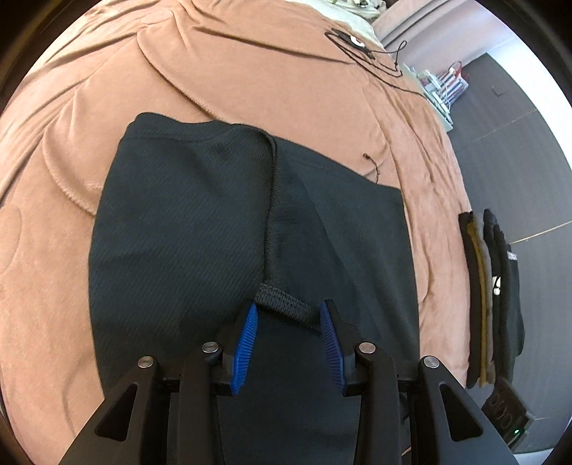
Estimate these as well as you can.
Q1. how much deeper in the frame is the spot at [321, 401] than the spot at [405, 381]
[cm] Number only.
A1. 5.4

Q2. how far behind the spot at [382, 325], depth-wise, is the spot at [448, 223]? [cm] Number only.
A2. 15.6

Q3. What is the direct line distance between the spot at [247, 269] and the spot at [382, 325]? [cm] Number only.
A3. 11.6

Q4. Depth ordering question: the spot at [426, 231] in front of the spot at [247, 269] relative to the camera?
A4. No.

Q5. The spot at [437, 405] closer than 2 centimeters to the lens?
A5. No.

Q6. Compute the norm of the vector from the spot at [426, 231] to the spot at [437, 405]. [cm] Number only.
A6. 26.3

